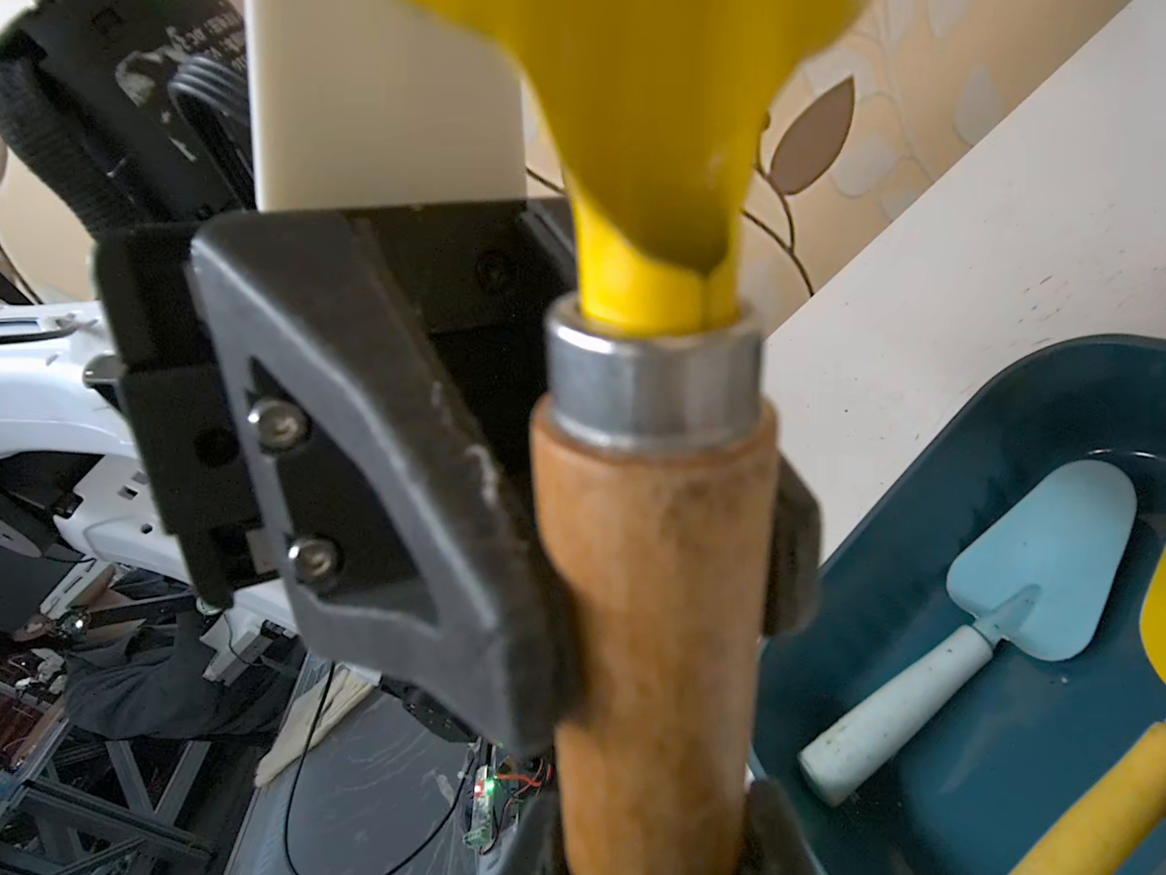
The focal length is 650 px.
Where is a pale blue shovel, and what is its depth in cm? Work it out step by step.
Position in the image: (1032, 579)
Edge pixels: (813, 789), (1136, 498)
Size in the image = sqrt((1136 - 813)^2 + (789 - 498)^2) = 435 px
True size ≈ 18.5 cm
Depth = focal length * true size / size in the image = 650 * 18.5 / 435 = 27.6 cm
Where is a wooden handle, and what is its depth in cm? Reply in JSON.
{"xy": [1103, 827], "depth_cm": 21.9}
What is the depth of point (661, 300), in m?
0.052
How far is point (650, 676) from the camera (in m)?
0.061
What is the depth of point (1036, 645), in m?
0.281
